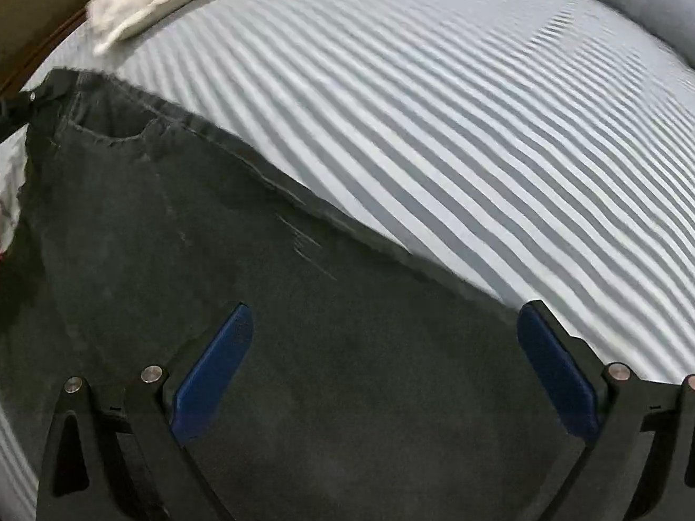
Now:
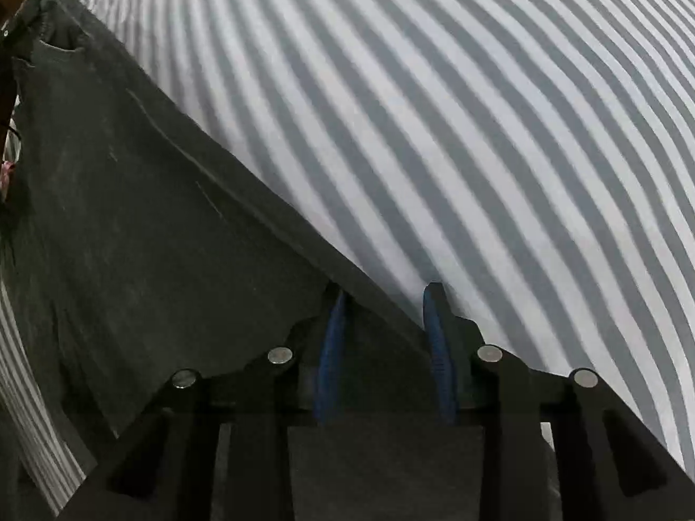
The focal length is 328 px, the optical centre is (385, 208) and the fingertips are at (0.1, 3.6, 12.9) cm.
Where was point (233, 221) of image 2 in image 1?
[345, 278]
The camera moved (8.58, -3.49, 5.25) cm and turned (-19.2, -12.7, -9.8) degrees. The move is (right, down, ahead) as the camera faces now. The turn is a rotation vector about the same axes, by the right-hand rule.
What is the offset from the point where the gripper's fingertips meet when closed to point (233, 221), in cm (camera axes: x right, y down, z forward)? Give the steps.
Same point in image 1: (345, 278)
Lens distortion: small
With the camera's turn undone = (345, 278) rotated by (19.2, 12.7, 9.8) degrees = (417, 165)
Shift in x = 417 - 233 = 184 px
Pixels from centre = 417 - 385 = 32 px
Depth = (focal length * move right - pixels from centre * move ahead) / shift = (328 * 8.58 - 32 * 5.25) / 184 = (2814.24 - 168) / 184 = 2646.24 / 184 = 14.4 cm
Right of the camera ~ -7.3 cm
Down from the camera ~ 0.6 cm
From the fingertips = (right, down, depth) - fingertips = (-7.3, 0.6, 14.4) - (0.1, 3.6, 12.9) = (-7.4, -3.0, 1.5) cm
Would the fingertips close on that exact spot? no
